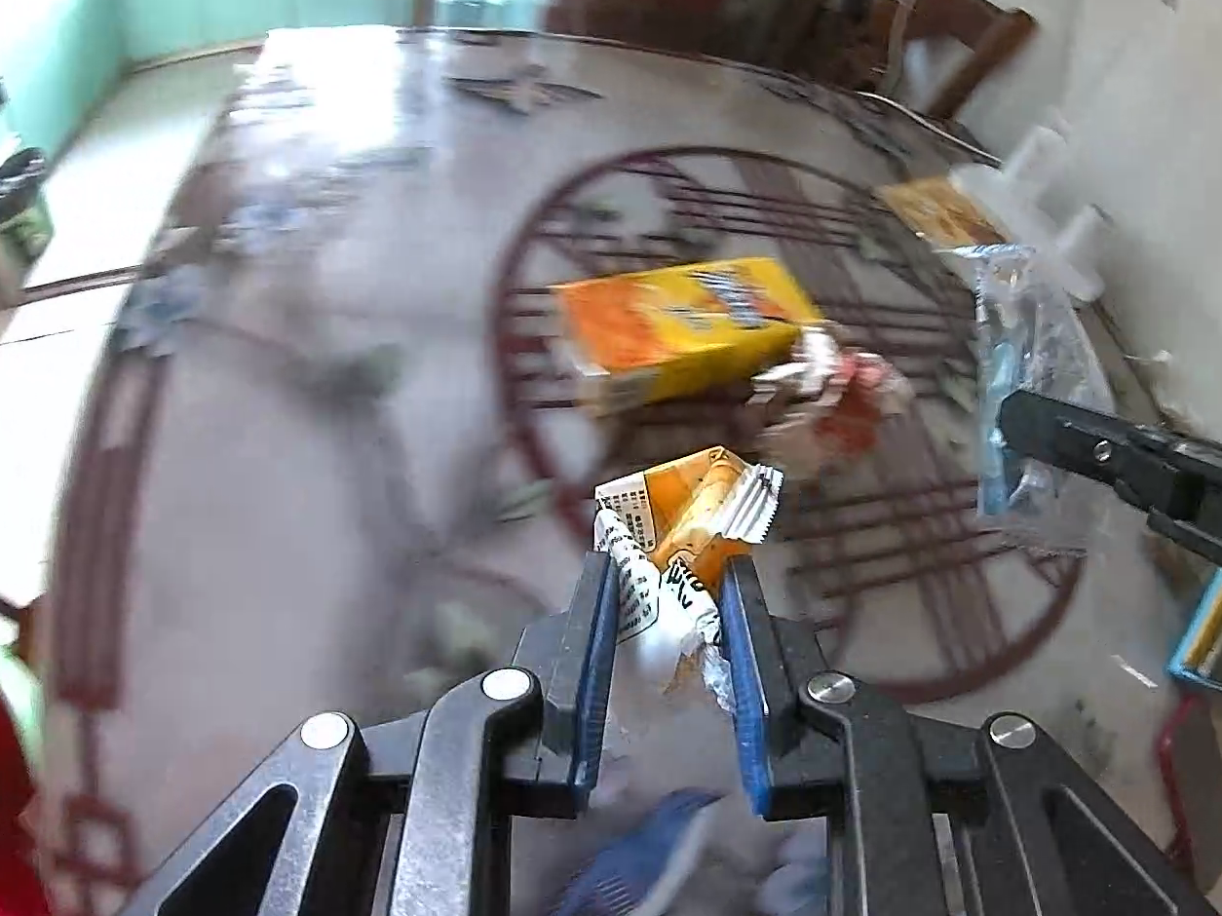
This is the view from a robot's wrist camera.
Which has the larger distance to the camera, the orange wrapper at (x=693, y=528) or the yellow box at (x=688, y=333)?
The yellow box
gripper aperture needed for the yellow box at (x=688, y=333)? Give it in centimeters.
6.5 centimeters
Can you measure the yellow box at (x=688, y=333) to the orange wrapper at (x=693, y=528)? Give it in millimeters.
170 millimeters
